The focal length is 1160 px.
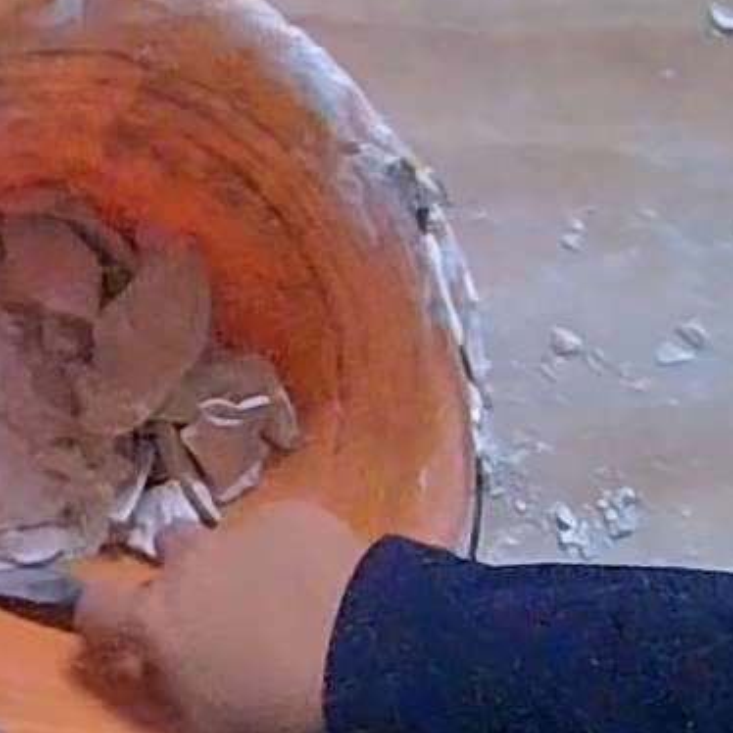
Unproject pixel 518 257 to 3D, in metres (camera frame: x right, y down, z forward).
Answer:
(0.074, -0.053, 0.557)

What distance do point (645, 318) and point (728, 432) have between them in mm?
70

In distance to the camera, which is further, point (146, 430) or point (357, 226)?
point (146, 430)

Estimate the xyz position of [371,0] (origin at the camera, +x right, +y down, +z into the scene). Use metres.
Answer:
(0.004, -0.174, 0.563)

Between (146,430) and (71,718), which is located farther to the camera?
(146,430)

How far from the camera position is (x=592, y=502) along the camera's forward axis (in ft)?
1.818

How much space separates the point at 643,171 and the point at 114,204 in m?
0.251

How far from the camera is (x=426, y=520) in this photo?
0.430 meters

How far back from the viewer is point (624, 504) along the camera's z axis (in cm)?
55.4

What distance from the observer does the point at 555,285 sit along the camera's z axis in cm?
55.8

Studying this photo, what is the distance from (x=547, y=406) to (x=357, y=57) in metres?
0.189

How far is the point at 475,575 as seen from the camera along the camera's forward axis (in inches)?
16.38

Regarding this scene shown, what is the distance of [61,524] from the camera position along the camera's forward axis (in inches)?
19.86

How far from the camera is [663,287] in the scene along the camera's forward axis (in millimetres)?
558

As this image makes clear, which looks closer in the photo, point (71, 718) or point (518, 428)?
point (71, 718)

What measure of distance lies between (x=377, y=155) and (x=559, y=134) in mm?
180

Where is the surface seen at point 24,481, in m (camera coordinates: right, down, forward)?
(-0.140, 0.048, 0.499)

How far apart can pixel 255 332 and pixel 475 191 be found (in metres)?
0.132

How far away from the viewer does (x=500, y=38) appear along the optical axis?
55.9 cm

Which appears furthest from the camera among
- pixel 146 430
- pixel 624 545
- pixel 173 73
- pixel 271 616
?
pixel 624 545

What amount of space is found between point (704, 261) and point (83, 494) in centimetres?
30.9

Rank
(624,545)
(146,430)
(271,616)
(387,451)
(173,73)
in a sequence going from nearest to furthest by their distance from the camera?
1. (271,616)
2. (173,73)
3. (387,451)
4. (146,430)
5. (624,545)

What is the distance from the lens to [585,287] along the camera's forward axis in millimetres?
560
